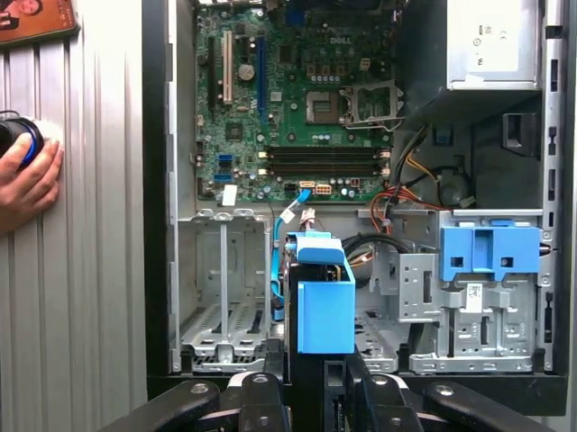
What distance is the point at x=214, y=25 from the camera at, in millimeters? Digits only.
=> 441
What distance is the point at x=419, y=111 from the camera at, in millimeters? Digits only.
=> 373
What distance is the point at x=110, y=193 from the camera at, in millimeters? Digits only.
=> 466
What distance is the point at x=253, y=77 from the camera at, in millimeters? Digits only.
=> 443
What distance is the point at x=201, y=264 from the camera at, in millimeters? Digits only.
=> 464
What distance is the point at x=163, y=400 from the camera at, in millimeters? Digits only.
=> 98
